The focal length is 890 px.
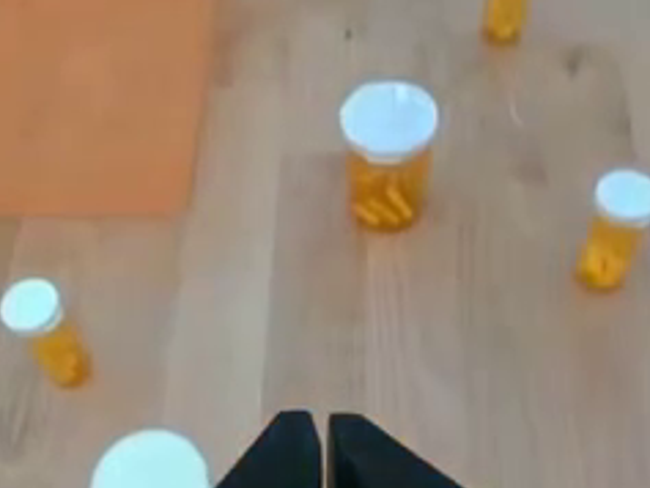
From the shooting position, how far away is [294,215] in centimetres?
46.9

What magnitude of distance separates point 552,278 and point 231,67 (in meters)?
0.227

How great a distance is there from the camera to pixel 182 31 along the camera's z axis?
1.818 feet

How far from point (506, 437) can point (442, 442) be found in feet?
0.090

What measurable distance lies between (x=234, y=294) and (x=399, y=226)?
0.296 feet

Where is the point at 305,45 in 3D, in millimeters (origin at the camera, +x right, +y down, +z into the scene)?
(-13, -118, 542)

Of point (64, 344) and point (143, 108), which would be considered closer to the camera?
point (64, 344)

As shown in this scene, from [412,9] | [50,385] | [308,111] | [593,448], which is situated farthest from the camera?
[412,9]

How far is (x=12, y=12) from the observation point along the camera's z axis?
22.69 inches

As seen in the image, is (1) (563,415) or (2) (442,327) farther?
(2) (442,327)

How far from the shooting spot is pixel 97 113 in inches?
20.46

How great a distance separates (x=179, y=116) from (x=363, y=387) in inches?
7.87

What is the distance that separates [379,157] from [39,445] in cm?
20.5

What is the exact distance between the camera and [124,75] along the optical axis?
0.537 meters

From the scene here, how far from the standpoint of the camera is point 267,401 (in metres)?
0.407

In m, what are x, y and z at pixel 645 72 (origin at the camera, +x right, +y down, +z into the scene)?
(0.175, -0.094, 0.514)

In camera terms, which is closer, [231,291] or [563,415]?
[563,415]

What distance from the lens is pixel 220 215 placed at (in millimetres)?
472

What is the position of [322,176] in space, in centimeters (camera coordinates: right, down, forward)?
(-0.3, -3.6, 48.4)

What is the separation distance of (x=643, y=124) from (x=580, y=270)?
0.107m

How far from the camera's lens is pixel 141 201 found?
0.471 meters

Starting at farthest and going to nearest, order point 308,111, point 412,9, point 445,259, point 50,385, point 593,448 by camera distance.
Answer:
1. point 412,9
2. point 308,111
3. point 445,259
4. point 50,385
5. point 593,448

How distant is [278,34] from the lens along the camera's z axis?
0.550m
